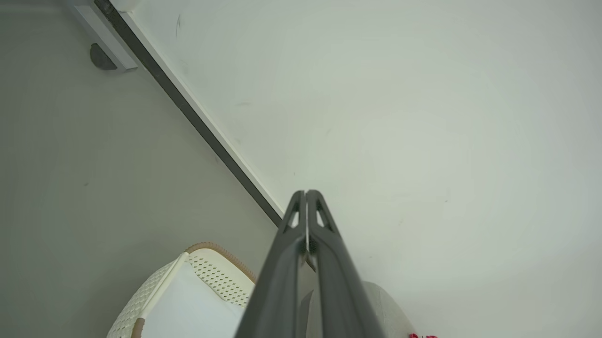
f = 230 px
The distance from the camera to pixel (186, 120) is 28.8 inches.
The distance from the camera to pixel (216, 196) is 28.1 inches.
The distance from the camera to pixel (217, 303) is 20.3 inches.
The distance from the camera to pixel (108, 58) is 20.5 inches.
